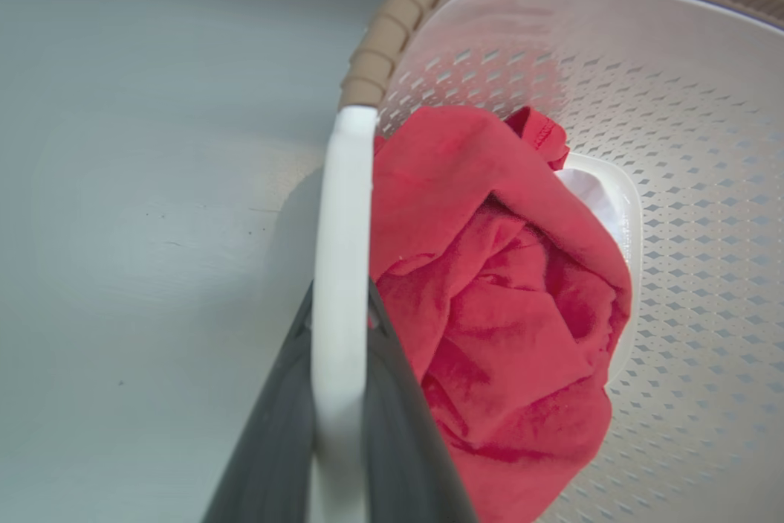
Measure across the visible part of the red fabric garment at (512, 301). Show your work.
Physical size ≈ 16.0 cm
Edge pixels: (427, 108), (584, 464)
Size in pixels = √((584 - 427)² + (464 - 108)²) = 389 px
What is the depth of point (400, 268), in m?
0.123
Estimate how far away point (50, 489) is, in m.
0.208
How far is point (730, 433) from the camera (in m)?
0.211
